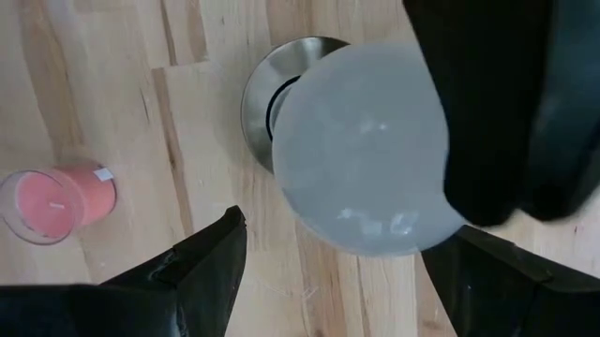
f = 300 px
**Question:** Q: how far are the fingertips from the lightbulb in m?
**Answer:** about 0.046 m

